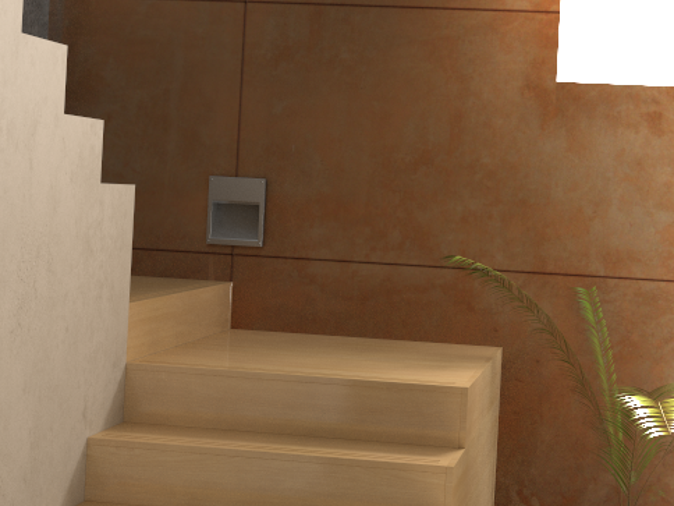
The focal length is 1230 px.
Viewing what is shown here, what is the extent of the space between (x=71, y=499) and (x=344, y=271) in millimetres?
1518

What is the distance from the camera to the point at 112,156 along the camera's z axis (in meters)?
4.92

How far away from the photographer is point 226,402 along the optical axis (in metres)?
3.80

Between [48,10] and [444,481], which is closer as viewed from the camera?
[444,481]

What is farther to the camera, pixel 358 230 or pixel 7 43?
pixel 358 230

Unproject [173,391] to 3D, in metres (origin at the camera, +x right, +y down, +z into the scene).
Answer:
(-0.49, 0.41, 3.83)

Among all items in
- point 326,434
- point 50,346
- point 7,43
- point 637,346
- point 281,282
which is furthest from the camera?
point 281,282

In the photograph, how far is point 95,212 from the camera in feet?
11.7

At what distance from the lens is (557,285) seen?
4538 millimetres

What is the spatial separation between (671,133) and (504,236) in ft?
2.38

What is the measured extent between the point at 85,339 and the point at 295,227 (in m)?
1.35

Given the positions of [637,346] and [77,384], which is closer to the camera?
[77,384]

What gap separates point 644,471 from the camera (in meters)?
4.49

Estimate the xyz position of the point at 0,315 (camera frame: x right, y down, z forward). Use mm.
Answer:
(-804, 148, 3093)

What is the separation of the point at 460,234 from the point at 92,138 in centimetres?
160

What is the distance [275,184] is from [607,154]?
4.17 feet

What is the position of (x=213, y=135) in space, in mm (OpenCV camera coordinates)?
(-470, -452, 4819)

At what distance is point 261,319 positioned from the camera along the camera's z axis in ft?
15.8

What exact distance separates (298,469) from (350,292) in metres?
1.32

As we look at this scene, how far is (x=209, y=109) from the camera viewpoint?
482 centimetres

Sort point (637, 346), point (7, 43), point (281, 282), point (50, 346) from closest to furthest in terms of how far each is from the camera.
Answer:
point (7, 43) → point (50, 346) → point (637, 346) → point (281, 282)

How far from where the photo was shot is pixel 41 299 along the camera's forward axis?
329 cm

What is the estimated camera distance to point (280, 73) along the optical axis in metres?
4.75
